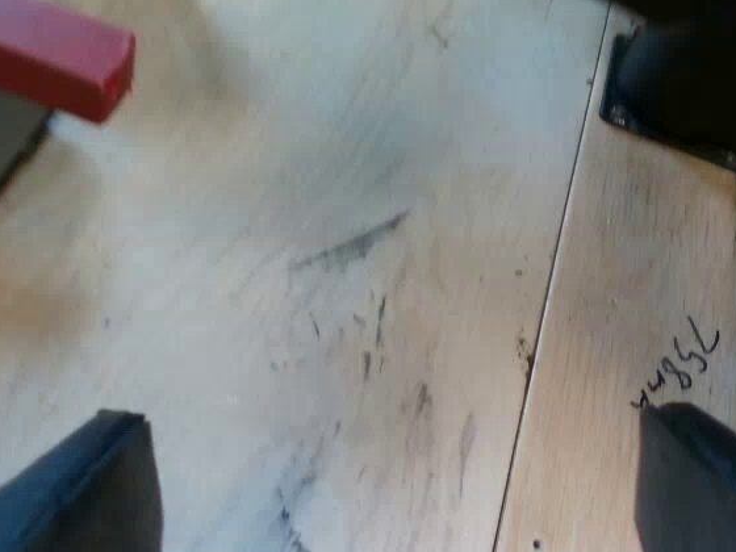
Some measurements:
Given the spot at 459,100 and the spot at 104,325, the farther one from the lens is the spot at 459,100.
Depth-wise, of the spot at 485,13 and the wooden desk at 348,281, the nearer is the wooden desk at 348,281.
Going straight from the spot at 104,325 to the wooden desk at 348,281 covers 0.106 m.
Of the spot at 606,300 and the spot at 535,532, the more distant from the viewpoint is the spot at 606,300.
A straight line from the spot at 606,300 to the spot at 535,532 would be 0.125 m long.
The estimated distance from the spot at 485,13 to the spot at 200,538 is 0.348 m.
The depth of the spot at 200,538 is 0.289 m.
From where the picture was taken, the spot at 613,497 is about 0.331 m away.
